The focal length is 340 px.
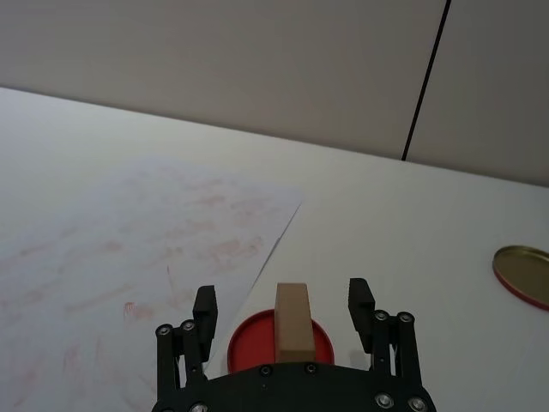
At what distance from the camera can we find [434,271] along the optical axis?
273mm

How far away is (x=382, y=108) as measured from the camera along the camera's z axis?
39.1cm

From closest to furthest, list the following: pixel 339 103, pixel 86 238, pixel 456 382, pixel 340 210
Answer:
1. pixel 456 382
2. pixel 86 238
3. pixel 340 210
4. pixel 339 103

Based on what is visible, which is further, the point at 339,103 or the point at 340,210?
the point at 339,103

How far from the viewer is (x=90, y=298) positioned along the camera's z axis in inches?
9.56

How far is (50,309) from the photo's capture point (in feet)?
0.768

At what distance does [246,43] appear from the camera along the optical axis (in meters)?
0.401

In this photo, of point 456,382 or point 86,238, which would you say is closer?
point 456,382

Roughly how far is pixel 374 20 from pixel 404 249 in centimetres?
23.4

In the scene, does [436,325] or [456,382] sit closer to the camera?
[456,382]

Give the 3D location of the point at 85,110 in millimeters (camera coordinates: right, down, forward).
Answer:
(-282, -145, 504)

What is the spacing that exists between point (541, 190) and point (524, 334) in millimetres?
209

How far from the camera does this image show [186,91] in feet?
1.527

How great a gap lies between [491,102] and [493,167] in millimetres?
78

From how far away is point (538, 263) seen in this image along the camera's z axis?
277mm

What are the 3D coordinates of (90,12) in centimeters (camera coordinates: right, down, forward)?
(-24.2, -25.8, 44.4)

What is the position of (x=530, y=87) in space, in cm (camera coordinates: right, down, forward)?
(25.5, -11.7, 33.1)

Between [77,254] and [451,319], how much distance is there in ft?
0.963

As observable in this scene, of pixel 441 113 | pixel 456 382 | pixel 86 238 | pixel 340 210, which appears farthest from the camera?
pixel 441 113

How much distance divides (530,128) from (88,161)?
1.595ft

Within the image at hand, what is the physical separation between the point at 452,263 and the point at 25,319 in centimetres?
32.4

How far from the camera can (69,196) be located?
33.6 cm

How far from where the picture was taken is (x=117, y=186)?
1.154ft
